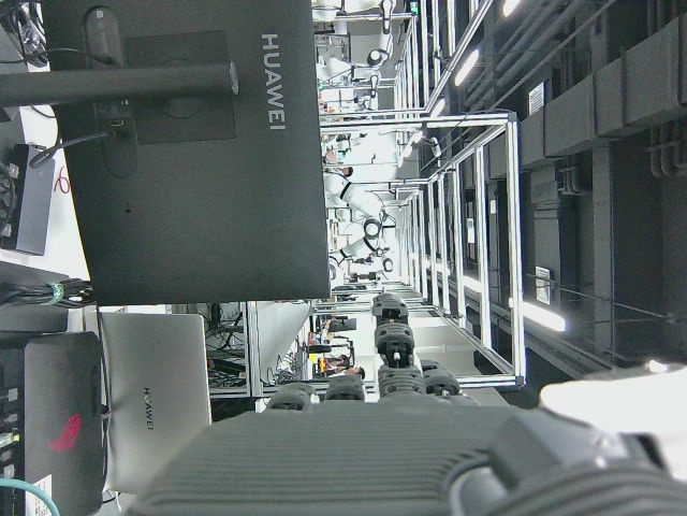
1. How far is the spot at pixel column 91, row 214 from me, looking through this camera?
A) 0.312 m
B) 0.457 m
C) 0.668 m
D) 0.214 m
C
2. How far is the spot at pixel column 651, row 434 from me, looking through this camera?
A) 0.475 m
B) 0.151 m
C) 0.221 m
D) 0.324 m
B
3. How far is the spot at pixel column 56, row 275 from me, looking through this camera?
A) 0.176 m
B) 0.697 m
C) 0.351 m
B
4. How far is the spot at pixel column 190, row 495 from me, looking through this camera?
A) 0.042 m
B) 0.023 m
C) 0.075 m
C
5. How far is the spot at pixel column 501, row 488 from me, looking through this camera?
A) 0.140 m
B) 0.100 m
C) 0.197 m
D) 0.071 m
D
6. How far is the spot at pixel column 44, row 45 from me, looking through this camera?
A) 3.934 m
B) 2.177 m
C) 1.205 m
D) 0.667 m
D
